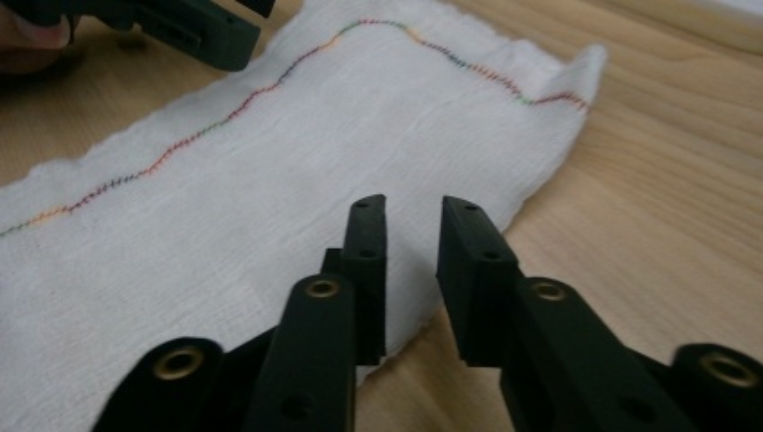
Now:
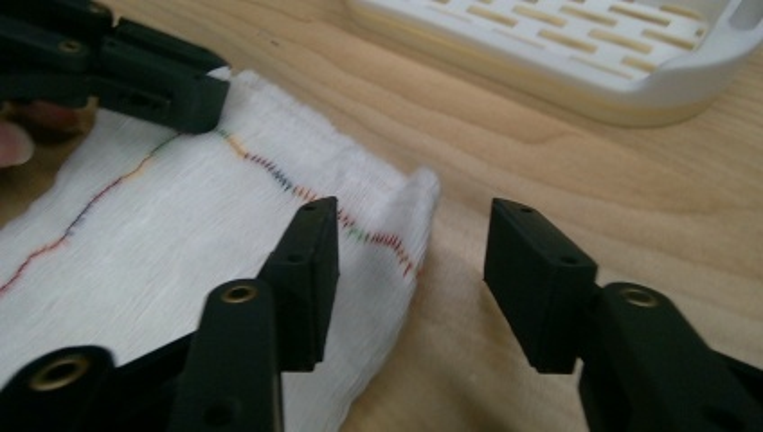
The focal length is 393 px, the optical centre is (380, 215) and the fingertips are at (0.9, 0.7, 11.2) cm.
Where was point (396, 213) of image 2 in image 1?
[562, 80]
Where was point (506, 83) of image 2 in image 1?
[649, 15]
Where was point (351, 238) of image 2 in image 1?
[519, 101]
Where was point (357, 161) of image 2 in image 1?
[525, 48]
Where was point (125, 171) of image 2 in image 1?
[321, 43]
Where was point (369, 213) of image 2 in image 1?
[534, 85]
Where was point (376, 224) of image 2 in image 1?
[540, 92]
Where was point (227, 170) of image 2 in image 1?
[409, 50]
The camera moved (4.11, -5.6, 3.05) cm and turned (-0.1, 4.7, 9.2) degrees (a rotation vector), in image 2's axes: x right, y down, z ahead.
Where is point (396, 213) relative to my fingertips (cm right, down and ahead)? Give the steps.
In image 1: (562, 80)
Lens distortion: small
Without the rotation = (562, 80) rotated by (0.1, -4.7, -9.2) degrees = (502, 59)
Shift in y = 59 - 213 = -154 px
Pixels from centre = 59 - 215 = -156 px
Depth = (focal length × move down - pixels from centre × move ahead) / shift = (393 × (-5.6) - (-156) × 3.05) / (-154) = (-2200.8 - (-475.8)) / (-154) = -1725 / (-154) = 11.2 cm
Right of the camera = (x - centre x) × depth / focal length = (396 - 380) × 11.2 / 393 = 0.5 cm
Down from the camera = (y - centre y) × depth / focal length = (213 - 215) × 11.2 / 393 = -0.1 cm
From the fingertips = (right, down, depth) - fingertips = (0.5, -0.1, 11.2) - (0.9, 0.7, 11.2) = (-0.4, -0.8, 0.0) cm
Would the fingertips close on that exact spot? yes
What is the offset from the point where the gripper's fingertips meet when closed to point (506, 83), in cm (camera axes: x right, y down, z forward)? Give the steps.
In image 1: (649, 15)
Lens distortion: small
Without the rotation = (649, 15) rotated by (0.1, -4.7, -9.2) degrees = (571, -13)
Shift in y = -13 - 83 = -96 px
Pixels from centre = -13 - 215 = -228 px
Depth = (focal length × move down - pixels from centre × move ahead) / shift = (393 × (-5.6) - (-228) × 3.05) / (-96) = (-2200.8 - (-695.4)) / (-96) = -1505.4 / (-96) = 15.7 cm
Right of the camera = (x - centre x) × depth / focal length = (506 - 380) × 15.7 / 393 = 5.0 cm
Down from the camera = (y - centre y) × depth / focal length = (83 - 215) × 15.7 / 393 = -5.3 cm
From the fingertips = (right, down, depth) - fingertips = (5.0, -5.3, 15.7) - (0.9, 0.7, 11.2) = (4.1, -6.0, 4.5) cm
Would the fingertips close on that exact spot? no
